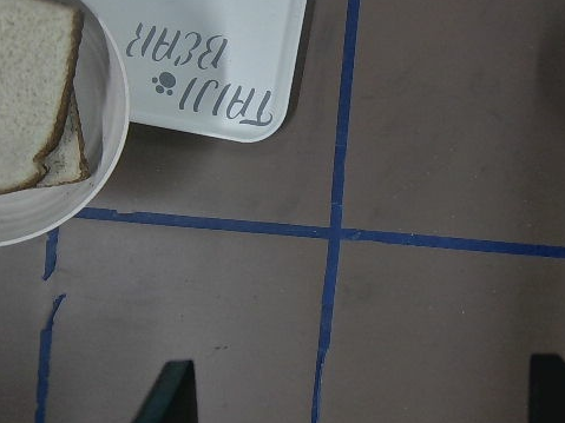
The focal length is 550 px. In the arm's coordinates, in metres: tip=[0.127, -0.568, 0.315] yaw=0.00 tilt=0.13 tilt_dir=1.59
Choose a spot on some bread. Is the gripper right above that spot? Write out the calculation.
Bread: pixel (7, 43)
Spot straight below the gripper: (335, 246)
Offset right in the image ~ -0.204 m
Offset up in the image ~ 0.148 m
Image right, in the arm's axes = (cos(yaw), sin(yaw)) = (cos(0.00), sin(0.00)) = (1.000, 0.000)
Image up, in the arm's axes = (-sin(yaw), cos(yaw)) = (0.000, 1.000)
Move = offset right * image right + offset up * image up = -0.204 * (1.000, 0.000) + 0.148 * (0.000, 1.000) = (-0.204, 0.148) m
Goal = tip + move = (0.127, -0.568) + (-0.204, 0.148) = (-0.077, -0.420) m
Distance to move = sqrt((-0.204)**2 + 0.148**2) = 0.252 m
Lined up (within 0.02 m)? 0.252 >= 0.02, so no
